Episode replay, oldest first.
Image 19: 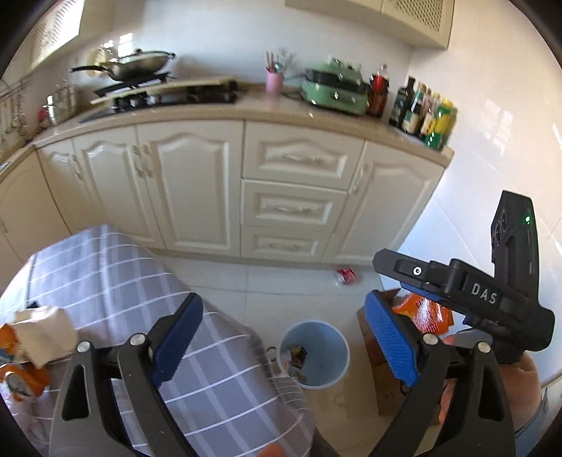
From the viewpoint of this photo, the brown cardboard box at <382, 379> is 695 millimetres away.
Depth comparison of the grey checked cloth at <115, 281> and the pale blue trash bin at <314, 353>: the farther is the pale blue trash bin.
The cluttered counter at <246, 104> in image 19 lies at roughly 626 millimetres from the camera.
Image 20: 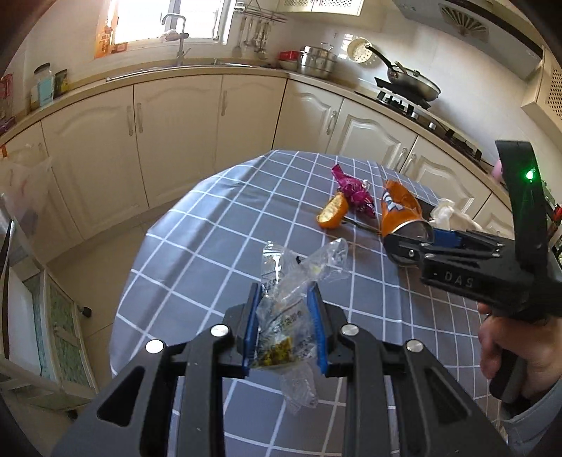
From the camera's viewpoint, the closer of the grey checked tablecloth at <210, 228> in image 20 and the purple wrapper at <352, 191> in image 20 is the grey checked tablecloth.
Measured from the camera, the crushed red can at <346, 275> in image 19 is 1135 millimetres away.
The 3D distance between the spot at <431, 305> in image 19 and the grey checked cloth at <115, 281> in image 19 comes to 948 millimetres.
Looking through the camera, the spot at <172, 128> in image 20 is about 818 millimetres away.
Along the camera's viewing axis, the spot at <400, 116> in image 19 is 742 millimetres out.
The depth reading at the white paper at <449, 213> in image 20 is 210 millimetres.
